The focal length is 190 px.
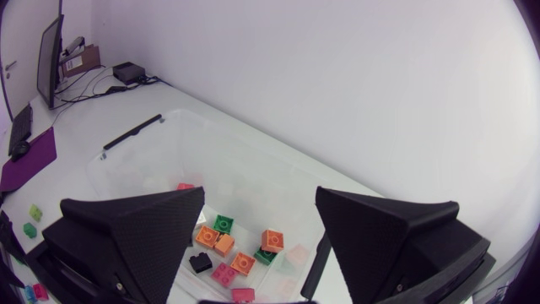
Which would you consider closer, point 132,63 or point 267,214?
point 267,214

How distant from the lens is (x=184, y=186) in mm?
346

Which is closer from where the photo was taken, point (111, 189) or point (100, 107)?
point (111, 189)

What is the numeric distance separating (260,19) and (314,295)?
2.067ft

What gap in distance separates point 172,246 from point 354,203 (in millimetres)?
76

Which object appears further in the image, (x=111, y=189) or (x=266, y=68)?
(x=266, y=68)

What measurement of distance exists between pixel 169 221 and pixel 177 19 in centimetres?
77.5

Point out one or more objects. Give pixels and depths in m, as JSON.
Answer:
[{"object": "container", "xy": [160, 160], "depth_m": 0.289}, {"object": "orange brick", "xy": [272, 241], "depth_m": 0.276}]

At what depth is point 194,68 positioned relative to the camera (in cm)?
64.6

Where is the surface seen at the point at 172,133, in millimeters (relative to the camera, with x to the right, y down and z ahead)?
(-148, -14, 294)

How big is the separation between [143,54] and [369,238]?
1.128m

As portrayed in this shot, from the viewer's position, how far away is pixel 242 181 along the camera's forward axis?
28.5cm

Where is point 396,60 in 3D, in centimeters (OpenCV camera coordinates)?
(29.4, -17.9, 31.5)

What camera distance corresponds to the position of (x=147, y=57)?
791 millimetres

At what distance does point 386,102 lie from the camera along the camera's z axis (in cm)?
37.2

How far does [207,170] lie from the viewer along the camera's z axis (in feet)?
1.027

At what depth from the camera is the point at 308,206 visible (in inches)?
9.65

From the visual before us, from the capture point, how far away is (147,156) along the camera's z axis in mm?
259
